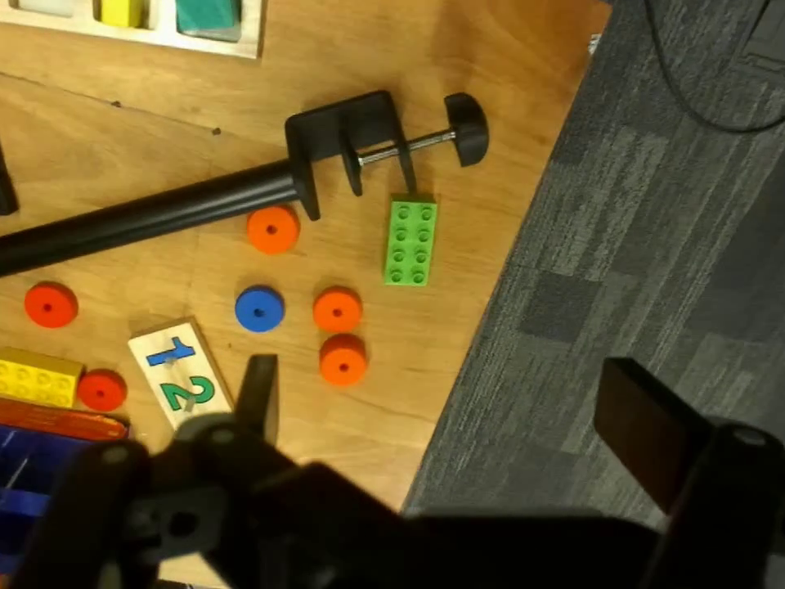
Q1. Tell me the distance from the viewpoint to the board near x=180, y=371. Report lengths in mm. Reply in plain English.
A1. From the viewpoint of this photo, the board near x=180, y=371 is 486 millimetres away.

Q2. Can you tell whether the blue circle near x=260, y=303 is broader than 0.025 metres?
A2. Yep.

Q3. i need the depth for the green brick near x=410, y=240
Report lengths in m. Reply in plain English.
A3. The green brick near x=410, y=240 has a depth from the camera of 0.421 metres.

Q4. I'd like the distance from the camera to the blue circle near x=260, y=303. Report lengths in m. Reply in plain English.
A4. The blue circle near x=260, y=303 appears at a camera distance of 0.455 metres.

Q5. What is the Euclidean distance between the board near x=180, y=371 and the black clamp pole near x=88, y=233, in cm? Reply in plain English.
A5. Between the board near x=180, y=371 and the black clamp pole near x=88, y=233, the distance is 14.1 centimetres.

